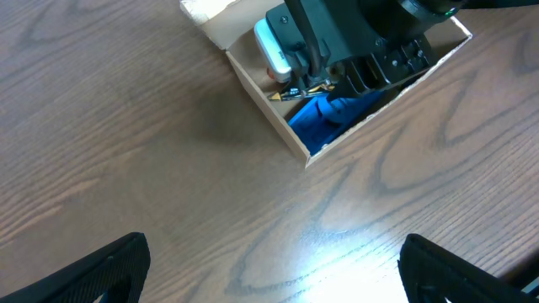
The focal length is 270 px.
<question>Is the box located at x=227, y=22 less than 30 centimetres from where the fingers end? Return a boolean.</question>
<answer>true</answer>
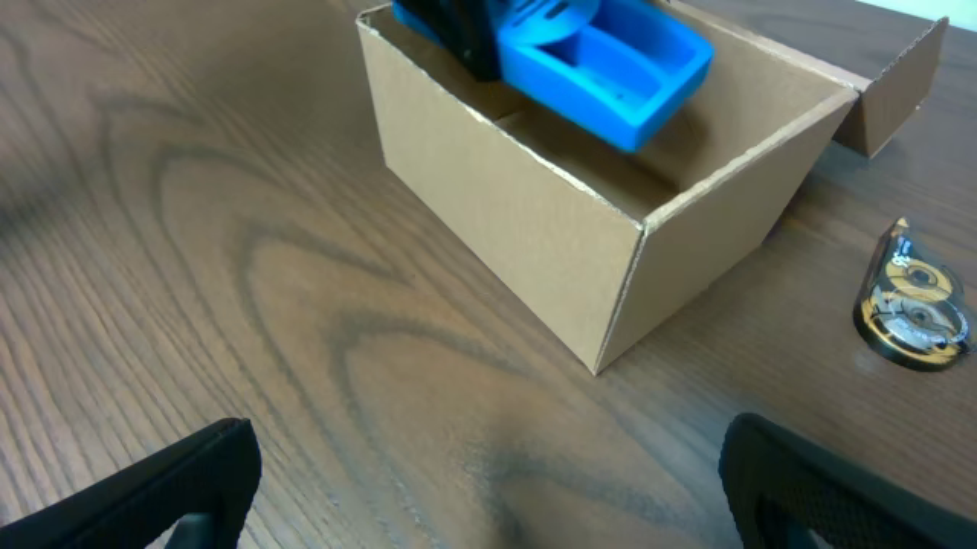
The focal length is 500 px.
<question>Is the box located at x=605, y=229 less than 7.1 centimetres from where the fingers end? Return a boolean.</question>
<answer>false</answer>
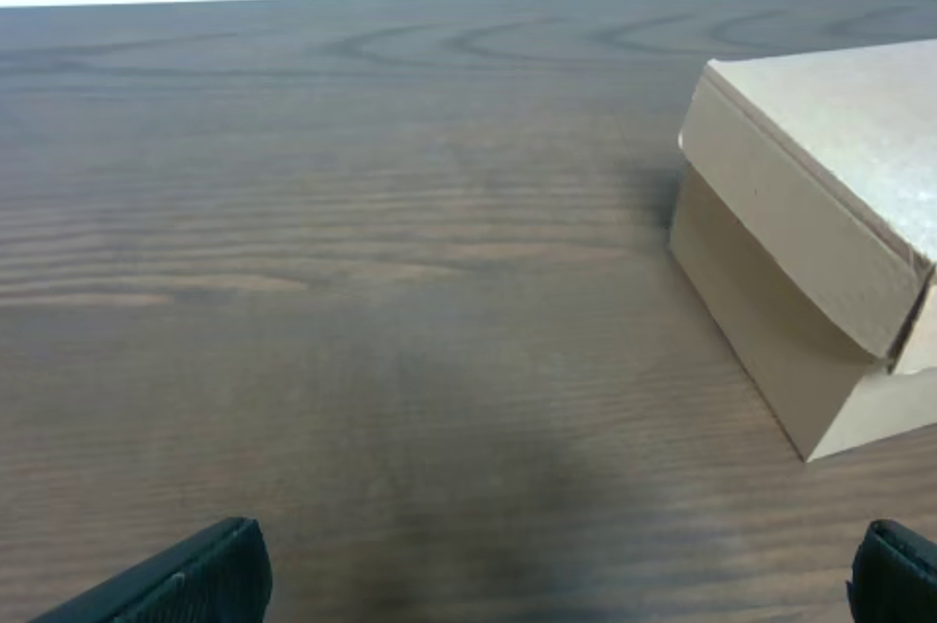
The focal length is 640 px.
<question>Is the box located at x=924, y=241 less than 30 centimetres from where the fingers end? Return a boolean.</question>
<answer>true</answer>
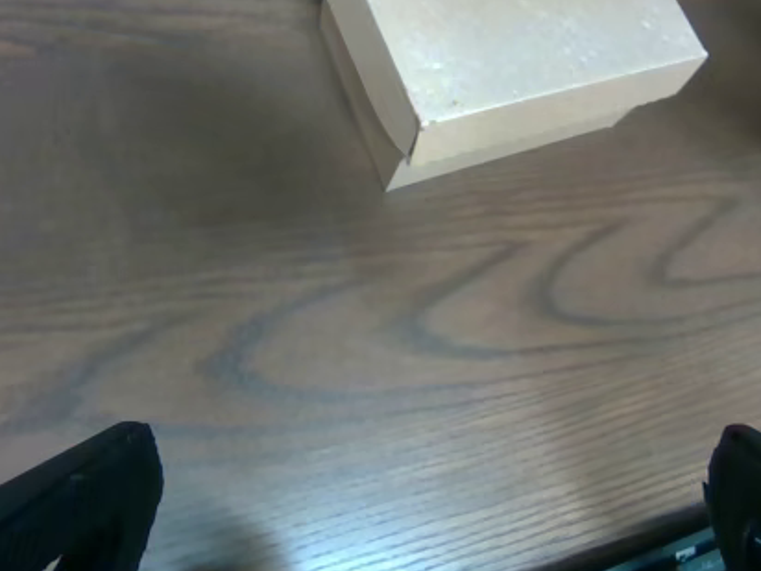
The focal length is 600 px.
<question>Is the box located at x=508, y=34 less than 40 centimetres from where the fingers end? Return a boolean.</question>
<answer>true</answer>
